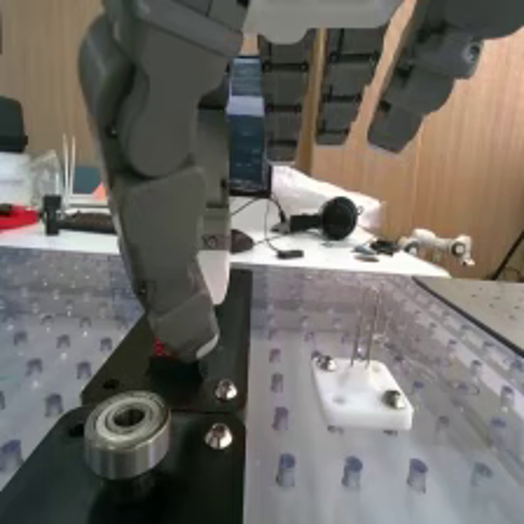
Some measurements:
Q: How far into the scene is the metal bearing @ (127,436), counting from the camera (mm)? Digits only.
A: 89
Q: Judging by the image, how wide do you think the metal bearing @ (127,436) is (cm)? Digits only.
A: 2.2
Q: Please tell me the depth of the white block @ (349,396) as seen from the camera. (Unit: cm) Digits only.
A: 14.4
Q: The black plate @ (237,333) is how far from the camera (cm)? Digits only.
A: 18.9
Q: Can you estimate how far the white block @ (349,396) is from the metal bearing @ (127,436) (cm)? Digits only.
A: 9.5
